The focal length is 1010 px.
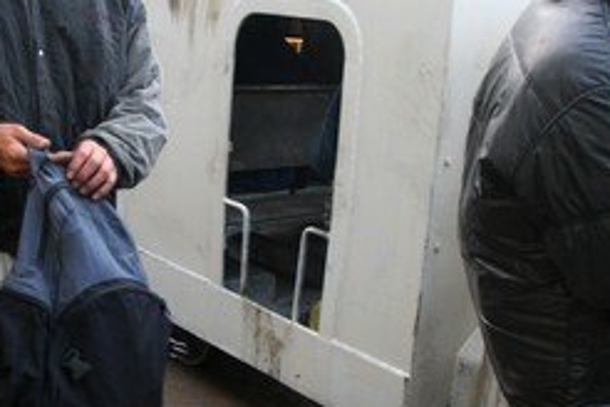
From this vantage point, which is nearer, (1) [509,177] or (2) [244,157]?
(1) [509,177]

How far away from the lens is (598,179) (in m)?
1.95

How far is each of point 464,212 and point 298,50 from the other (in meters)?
2.93

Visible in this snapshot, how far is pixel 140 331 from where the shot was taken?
76.6 inches

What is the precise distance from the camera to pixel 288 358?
3.72 metres

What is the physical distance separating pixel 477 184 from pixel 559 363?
42 centimetres

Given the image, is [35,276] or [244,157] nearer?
[35,276]

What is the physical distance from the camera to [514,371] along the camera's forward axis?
221cm

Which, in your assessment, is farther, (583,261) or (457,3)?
(457,3)

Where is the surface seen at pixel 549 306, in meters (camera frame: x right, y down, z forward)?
(0.51, 0.22, 2.13)

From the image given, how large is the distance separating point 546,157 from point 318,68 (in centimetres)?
316

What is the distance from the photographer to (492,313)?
7.31ft

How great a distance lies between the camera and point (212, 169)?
160 inches

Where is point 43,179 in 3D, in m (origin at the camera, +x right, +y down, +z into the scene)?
(-0.52, -0.05, 1.99)

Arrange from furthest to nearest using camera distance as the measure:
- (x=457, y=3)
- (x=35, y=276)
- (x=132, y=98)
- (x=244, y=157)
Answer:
(x=244, y=157)
(x=457, y=3)
(x=132, y=98)
(x=35, y=276)

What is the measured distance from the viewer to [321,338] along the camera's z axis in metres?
3.57

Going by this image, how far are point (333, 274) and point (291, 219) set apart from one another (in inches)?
41.0

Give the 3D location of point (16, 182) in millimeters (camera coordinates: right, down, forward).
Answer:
(-595, -43, 2056)

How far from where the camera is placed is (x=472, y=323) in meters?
3.40

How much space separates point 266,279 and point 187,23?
1130mm

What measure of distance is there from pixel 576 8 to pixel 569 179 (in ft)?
1.23

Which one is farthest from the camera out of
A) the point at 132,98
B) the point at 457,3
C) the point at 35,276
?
the point at 457,3

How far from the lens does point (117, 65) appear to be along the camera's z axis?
92.4 inches
